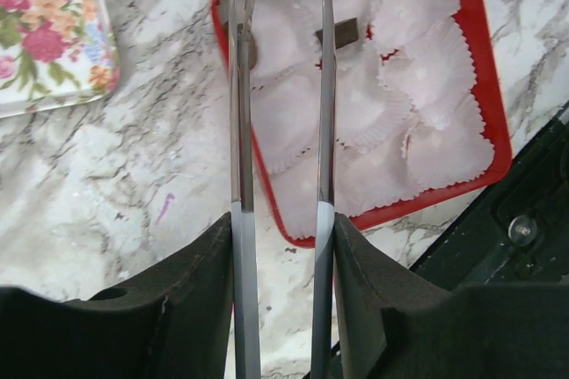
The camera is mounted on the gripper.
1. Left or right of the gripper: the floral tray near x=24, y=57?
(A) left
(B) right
A
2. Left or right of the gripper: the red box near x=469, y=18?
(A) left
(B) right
B
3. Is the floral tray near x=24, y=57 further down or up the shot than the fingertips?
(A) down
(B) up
B
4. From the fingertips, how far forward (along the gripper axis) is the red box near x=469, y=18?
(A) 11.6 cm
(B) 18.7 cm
B
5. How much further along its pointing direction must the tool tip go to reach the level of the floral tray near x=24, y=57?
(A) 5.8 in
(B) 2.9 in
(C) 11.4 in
A
